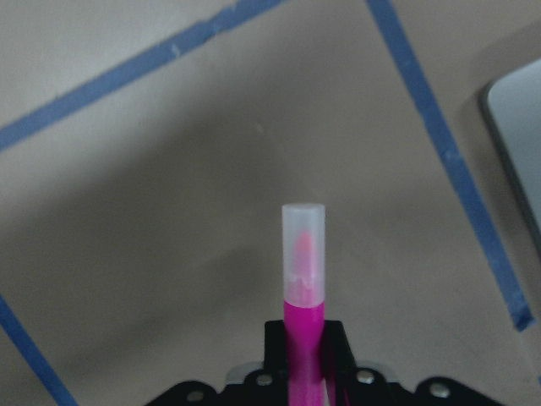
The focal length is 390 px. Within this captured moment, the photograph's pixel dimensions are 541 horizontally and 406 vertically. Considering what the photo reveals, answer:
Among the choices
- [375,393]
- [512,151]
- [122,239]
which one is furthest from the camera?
[122,239]

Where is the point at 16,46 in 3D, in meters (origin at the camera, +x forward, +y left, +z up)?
(0.182, 0.120, 0.074)

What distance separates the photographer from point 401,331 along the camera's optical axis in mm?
206

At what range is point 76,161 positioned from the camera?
192mm

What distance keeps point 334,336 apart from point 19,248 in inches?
6.51

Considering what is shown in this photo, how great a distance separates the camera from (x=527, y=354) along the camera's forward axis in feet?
0.68

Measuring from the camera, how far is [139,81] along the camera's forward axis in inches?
7.25

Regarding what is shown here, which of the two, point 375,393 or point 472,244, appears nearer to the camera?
point 375,393

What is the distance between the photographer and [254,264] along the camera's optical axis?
20.1cm

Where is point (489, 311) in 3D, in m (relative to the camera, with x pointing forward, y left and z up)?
(0.203, -0.113, -0.056)

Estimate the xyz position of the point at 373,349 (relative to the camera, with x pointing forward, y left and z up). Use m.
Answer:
(0.208, -0.053, -0.077)

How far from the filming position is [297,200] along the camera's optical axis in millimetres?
194

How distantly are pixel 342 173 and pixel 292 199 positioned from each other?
2.7cm

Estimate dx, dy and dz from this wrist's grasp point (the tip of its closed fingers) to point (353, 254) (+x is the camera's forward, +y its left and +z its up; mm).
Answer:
(38, -29, 32)

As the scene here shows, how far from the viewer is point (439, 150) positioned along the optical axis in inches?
7.40

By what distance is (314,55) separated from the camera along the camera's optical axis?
0.18m

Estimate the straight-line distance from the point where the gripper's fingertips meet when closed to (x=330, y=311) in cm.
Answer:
4.8

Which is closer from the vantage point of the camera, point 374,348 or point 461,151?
point 461,151

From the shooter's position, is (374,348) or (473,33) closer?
(473,33)

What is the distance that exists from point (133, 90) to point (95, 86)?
0.061 feet

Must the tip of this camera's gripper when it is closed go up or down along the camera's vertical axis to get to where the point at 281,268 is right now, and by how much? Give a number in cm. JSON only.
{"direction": "up", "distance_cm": 2.5}

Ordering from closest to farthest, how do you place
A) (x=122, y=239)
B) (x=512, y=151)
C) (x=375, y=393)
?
(x=375, y=393) < (x=512, y=151) < (x=122, y=239)

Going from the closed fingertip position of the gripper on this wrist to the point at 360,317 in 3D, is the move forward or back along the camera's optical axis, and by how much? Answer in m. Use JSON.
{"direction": "forward", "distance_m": 0.045}

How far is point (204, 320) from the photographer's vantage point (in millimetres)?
207

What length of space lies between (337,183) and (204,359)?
0.12 metres

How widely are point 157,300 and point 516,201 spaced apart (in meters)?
0.19

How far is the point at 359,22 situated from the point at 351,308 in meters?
0.14
